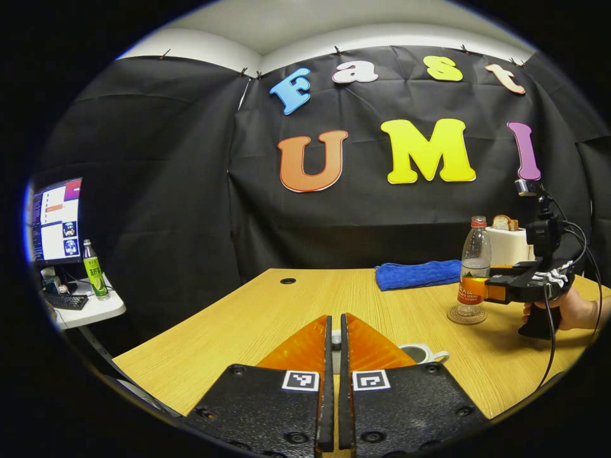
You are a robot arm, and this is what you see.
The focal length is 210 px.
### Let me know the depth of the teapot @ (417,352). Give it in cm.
About 17 centimeters.

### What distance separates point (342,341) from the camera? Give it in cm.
About 10 centimeters.

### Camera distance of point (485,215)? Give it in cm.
About 54 centimeters.

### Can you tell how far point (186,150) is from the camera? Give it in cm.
About 72 centimeters.

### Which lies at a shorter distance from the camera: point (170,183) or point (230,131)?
Point (170,183).

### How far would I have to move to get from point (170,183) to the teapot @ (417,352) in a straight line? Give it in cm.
About 93 centimeters.

